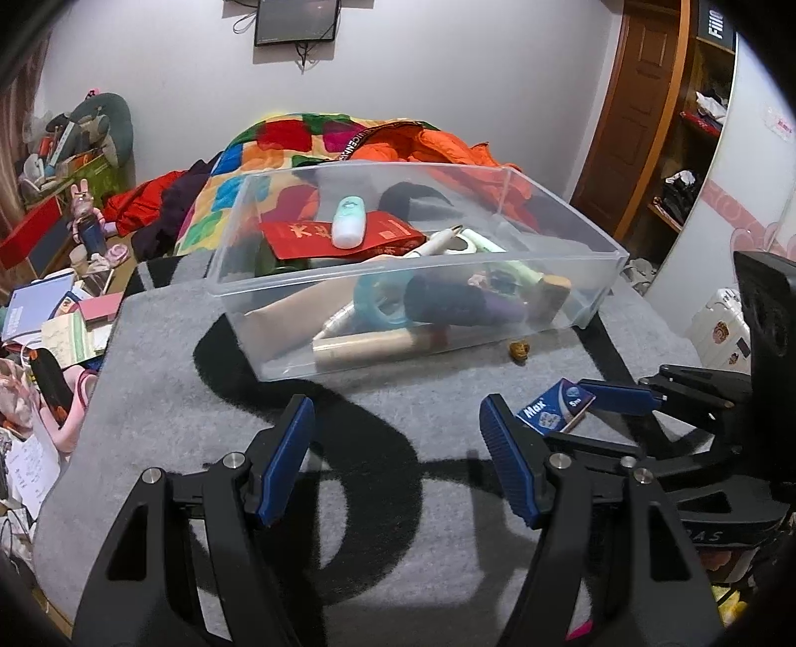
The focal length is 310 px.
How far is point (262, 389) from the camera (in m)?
0.154
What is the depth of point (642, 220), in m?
1.080
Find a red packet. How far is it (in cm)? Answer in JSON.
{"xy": [309, 237], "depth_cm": 20.2}
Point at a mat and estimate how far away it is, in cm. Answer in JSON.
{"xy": [157, 373], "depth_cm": 15.0}
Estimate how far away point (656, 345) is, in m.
0.215
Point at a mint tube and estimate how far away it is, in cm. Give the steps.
Location: (348, 222)
Endpoints: (332, 221), (366, 224)
Span in the image = √((366 − 332)² + (224 − 221)²) = 34 px
Physical span ≈ 2.5 cm
Depth = focal length × physical span / span in the image = 310 × 2.5 / 34 = 22.8 cm
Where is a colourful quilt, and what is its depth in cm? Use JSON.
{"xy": [294, 145], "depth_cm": 66.8}
